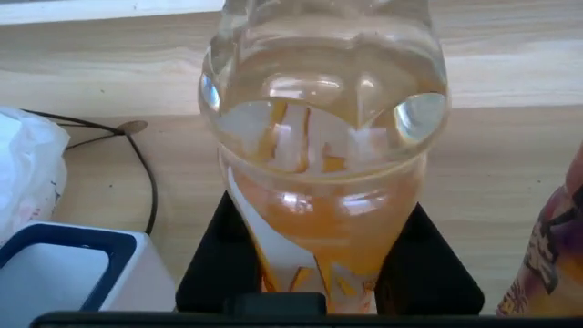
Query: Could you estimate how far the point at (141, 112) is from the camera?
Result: ~47.6 centimetres
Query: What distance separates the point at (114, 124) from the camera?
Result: ~46.8 centimetres
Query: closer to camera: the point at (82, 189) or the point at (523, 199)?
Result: the point at (523, 199)
